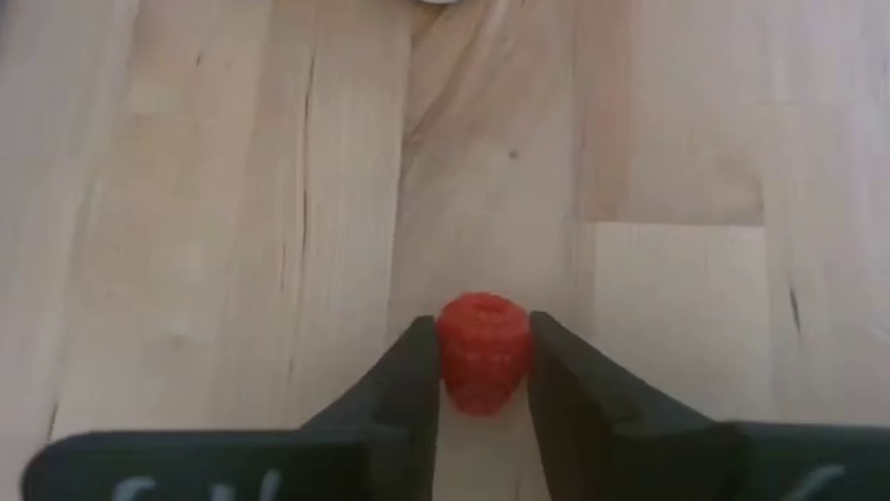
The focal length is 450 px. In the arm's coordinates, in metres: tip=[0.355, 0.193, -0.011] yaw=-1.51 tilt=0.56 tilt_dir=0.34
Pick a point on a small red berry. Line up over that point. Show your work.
Small red berry: pixel (484, 347)
Going straight down, the gripper lands at: (484, 330)
Offset right in the image: about 0.002 m
Offset up in the image: about -0.003 m
Image right, in the arm's axes = (cos(yaw), sin(yaw)) = (cos(-1.51), sin(-1.51)) = (0.061, -0.998)
Image up, in the arm's axes = (-sin(yaw), cos(yaw)) = (0.998, 0.061)
Move = offset right * image right + offset up * image up = 0.002 * (0.061, -0.998) + (-0.003) * (0.998, 0.061) = (-0.003, -0.002) m
New position = tip + move = (0.355, 0.193) + (-0.003, -0.002) = (0.352, 0.191) m
Distance to move = sqrt((-0.003)^2 + (-0.002)^2) = 0.004 m
Lined up already (within 0.02 m)? 0.004 < 0.02, so yes
